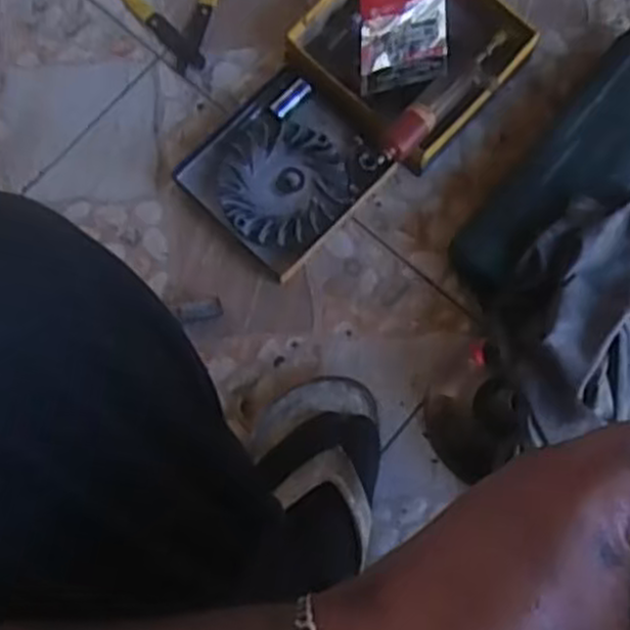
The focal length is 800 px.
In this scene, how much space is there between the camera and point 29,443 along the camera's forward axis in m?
0.296

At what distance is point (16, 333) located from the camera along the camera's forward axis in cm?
29.6

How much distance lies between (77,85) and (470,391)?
466mm

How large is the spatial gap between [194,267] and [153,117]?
6.02 inches

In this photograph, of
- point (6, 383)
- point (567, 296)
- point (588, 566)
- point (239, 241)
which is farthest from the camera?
point (239, 241)

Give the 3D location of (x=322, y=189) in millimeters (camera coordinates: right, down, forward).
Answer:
(7, -114, 727)

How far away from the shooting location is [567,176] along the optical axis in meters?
0.680

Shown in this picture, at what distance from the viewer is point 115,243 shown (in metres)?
0.738

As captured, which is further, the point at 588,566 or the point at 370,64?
the point at 370,64

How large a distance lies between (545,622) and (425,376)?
0.505 metres

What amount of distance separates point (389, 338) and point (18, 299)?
45.4 centimetres

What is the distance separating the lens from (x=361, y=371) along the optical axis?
27.92 inches

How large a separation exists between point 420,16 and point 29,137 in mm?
379

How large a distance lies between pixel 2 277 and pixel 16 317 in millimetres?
16

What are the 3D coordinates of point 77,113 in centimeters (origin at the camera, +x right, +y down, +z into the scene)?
(-22.4, -19.1, 76.2)

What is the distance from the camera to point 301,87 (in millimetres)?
737

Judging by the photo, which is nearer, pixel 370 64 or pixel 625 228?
pixel 625 228

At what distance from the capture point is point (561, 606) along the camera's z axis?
20.7cm

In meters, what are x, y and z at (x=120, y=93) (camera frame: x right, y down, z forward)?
(-0.185, -0.210, 0.765)

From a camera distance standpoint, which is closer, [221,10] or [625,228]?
[625,228]

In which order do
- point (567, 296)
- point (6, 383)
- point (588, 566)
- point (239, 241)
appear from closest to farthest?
point (588, 566) < point (6, 383) < point (567, 296) < point (239, 241)

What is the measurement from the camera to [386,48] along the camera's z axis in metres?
0.725

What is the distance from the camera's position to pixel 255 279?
0.725 metres
